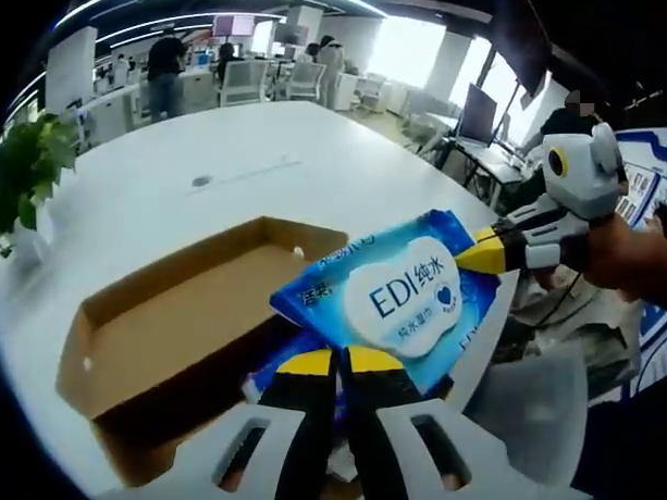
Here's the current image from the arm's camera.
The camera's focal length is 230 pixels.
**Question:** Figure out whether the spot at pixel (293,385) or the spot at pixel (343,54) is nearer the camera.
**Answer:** the spot at pixel (293,385)

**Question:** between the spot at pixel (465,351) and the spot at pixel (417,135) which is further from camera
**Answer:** the spot at pixel (417,135)

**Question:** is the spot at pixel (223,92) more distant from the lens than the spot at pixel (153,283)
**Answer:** yes

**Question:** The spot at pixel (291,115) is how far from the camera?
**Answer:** approximately 79.0cm

